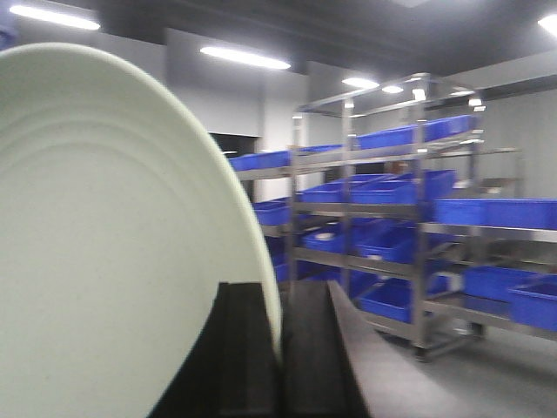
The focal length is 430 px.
the spot at pixel (70, 320) → the green plate at pixel (105, 262) length	0.028 meters.
distance from the spot at pixel (43, 265) to the spot at pixel (244, 258)	0.097 meters.
the spot at pixel (70, 320) depth	0.170 meters.
the green plate at pixel (105, 262) depth value	0.166 meters.
the spot at pixel (90, 286) depth from viewpoint	0.168 meters.
distance from camera to the spot at pixel (52, 259)	0.174 meters.
